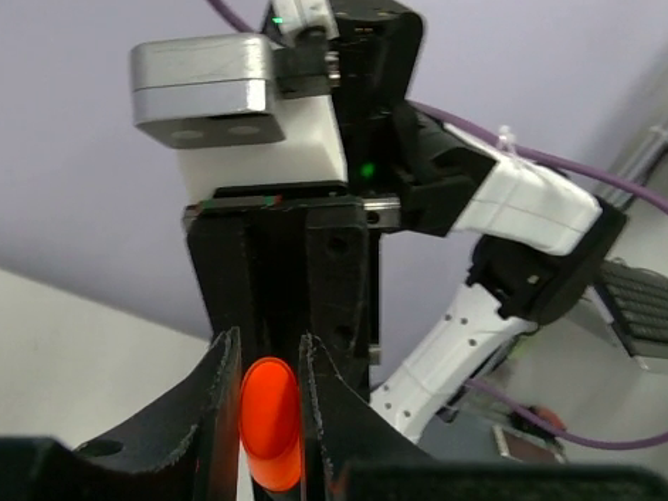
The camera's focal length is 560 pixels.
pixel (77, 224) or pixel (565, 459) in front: pixel (77, 224)
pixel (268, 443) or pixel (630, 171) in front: pixel (268, 443)
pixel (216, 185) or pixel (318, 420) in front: pixel (318, 420)
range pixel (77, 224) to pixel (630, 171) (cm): 77.3
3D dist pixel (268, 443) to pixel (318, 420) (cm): 4.4
